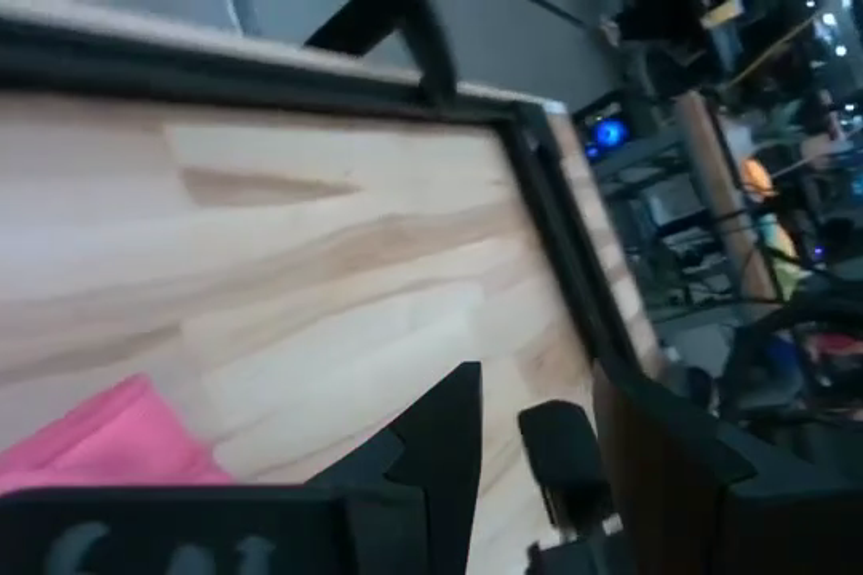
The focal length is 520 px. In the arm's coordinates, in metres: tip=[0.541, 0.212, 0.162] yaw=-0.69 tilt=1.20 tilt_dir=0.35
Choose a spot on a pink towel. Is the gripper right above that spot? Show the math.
Pink towel: at (119, 441)
Where the gripper would land: (179, 489)
Offset right in the image ~ -0.026 m
Offset up in the image ~ 0.011 m
Image right, in the arm's axes = (cos(yaw), sin(yaw)) = (cos(-0.69), sin(-0.69)) = (0.771, -0.637)
Image up, in the arm's axes = (-sin(yaw), cos(yaw)) = (0.637, 0.771)
Move = offset right * image right + offset up * image up = -0.026 * (0.771, -0.637) + 0.011 * (0.637, 0.771) = (-0.013, 0.025) m
New position = tip + move = (0.541, 0.212) + (-0.013, 0.025) = (0.528, 0.237) m
Distance to move = sqrt((-0.013)**2 + 0.025**2) = 0.028 m
Lined up (within 0.02 m)? 0.028 >= 0.02, so no
